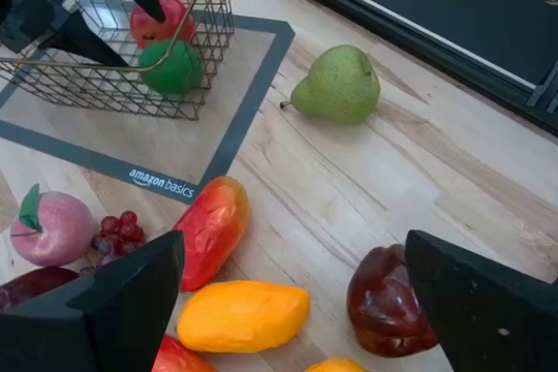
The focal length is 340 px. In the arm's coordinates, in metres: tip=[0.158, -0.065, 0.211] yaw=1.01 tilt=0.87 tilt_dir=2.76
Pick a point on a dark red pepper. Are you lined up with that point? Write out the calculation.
Dark red pepper: pixel (396, 334)
Spot straight below the gripper: (329, 323)
Gap right in the image ≈ 0.048 m
Gap up in the image ≈ -0.015 m
Image right, in the arm's axes = (cos(yaw), sin(yaw)) = (cos(1.01), sin(1.01)) = (0.532, 0.847)
Image up, in the arm's axes = (-sin(yaw), cos(yaw)) = (-0.847, 0.532)
Move = gap right * image right + gap up * image up = 0.048 * (0.532, 0.847) + (-0.015) * (-0.847, 0.532) = (0.038, 0.033) m
New position = tip + move = (0.158, -0.065) + (0.038, 0.033) = (0.196, -0.032) m
Length of the move = sqrt(0.038^2 + 0.033^2) = 0.050 m
Lined up (within 0.02 m)? 0.050 >= 0.02, so no
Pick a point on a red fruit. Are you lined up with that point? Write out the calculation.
Red fruit: pixel (111, 223)
Spot straight below the gripper: (329, 323)
Gap right in the image ≈ -0.212 m
Gap up in the image ≈ 0.096 m
Image right, in the arm's axes = (cos(yaw), sin(yaw)) = (cos(1.01), sin(1.01)) = (0.532, 0.847)
Image up, in the arm's axes = (-sin(yaw), cos(yaw)) = (-0.847, 0.532)
Move = gap right * image right + gap up * image up = -0.212 * (0.532, 0.847) + 0.096 * (-0.847, 0.532) = (-0.194, -0.128) m
New position = tip + move = (0.158, -0.065) + (-0.194, -0.128) = (-0.036, -0.193) m
Length of the move = sqrt((-0.194)^2 + (-0.128)^2) = 0.232 m
Lined up (within 0.02 m)? 0.232 >= 0.02, so no
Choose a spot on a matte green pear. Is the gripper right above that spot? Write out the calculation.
Matte green pear: pixel (336, 94)
Spot straight below the gripper: (329, 323)
Gap right in the image ≈ 0.028 m
Gap up in the image ≈ 0.208 m
Image right, in the arm's axes = (cos(yaw), sin(yaw)) = (cos(1.01), sin(1.01)) = (0.532, 0.847)
Image up, in the arm's axes = (-sin(yaw), cos(yaw)) = (-0.847, 0.532)
Move = gap right * image right + gap up * image up = 0.028 * (0.532, 0.847) + 0.208 * (-0.847, 0.532) = (-0.161, 0.134) m
New position = tip + move = (0.158, -0.065) + (-0.161, 0.134) = (-0.003, 0.069) m
Length of the move = sqrt((-0.161)^2 + 0.134^2) = 0.209 m
Lined up (within 0.02 m)? 0.209 >= 0.02, so no
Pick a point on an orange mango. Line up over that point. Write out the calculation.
Orange mango: pixel (244, 315)
Spot straight below the gripper: (329, 323)
Gap right in the image ≈ -0.065 m
Gap up in the image ≈ 0.002 m
Image right, in the arm's axes = (cos(yaw), sin(yaw)) = (cos(1.01), sin(1.01)) = (0.532, 0.847)
Image up, in the arm's axes = (-sin(yaw), cos(yaw)) = (-0.847, 0.532)
Move = gap right * image right + gap up * image up = -0.065 * (0.532, 0.847) + 0.002 * (-0.847, 0.532) = (-0.036, -0.054) m
New position = tip + move = (0.158, -0.065) + (-0.036, -0.054) = (0.122, -0.119) m
Length of the move = sqrt((-0.036)^2 + (-0.054)^2) = 0.065 m
Already lined up (within 0.02 m)? 0.065 >= 0.02, so no
